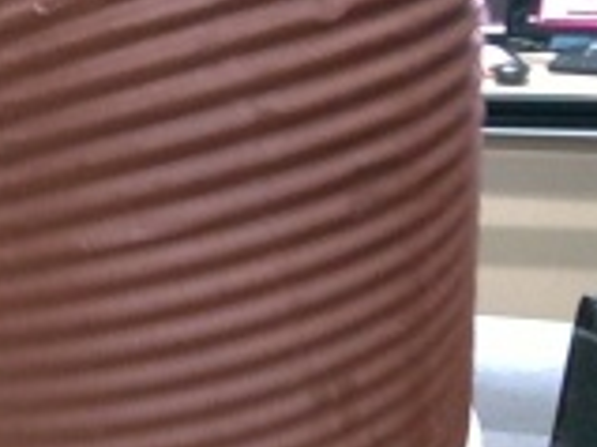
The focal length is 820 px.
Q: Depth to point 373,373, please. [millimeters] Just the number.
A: 95
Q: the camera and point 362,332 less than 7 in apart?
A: yes
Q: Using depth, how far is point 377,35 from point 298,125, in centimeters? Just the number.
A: 1.2
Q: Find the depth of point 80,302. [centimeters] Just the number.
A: 8.4
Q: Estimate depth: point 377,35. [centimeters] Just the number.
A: 8.8
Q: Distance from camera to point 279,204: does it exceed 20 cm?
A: no
